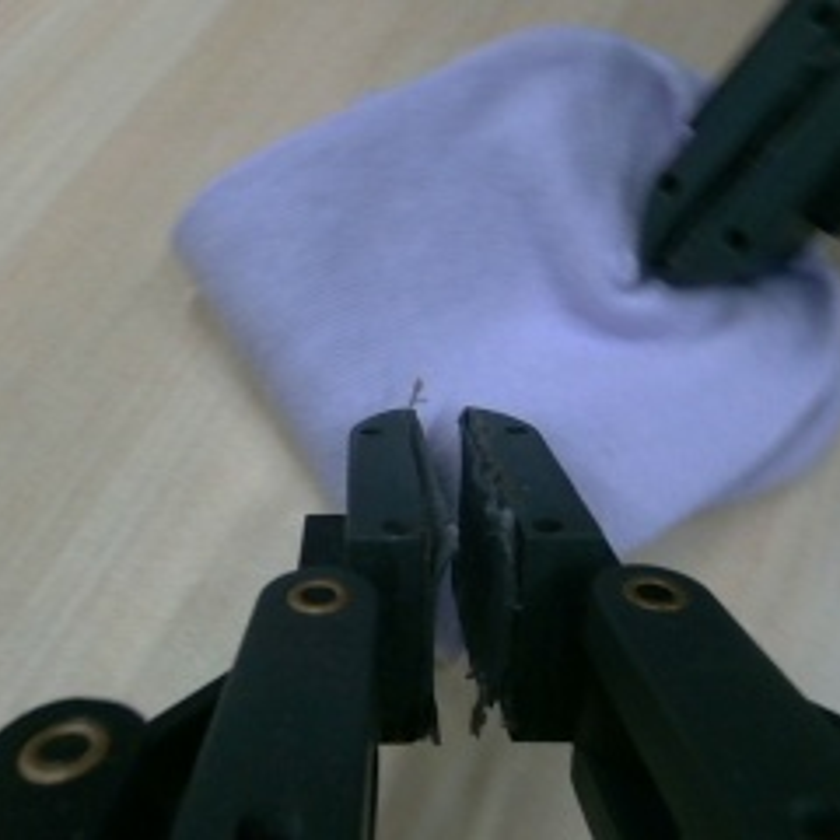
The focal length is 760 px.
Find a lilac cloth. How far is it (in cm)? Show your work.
Pixel: (495, 278)
Endpoints: (400, 87), (667, 527)
Size in pixels = √((667 - 400)² + (527 - 87)²) = 515 px
Real size ≈ 7.4 cm
Distance from the camera = focal length × real size / size in pixels = 760 × 7.4 / 515 = 10.9 cm
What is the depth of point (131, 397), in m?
0.131
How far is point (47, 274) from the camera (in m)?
0.142
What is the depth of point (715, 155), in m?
0.108
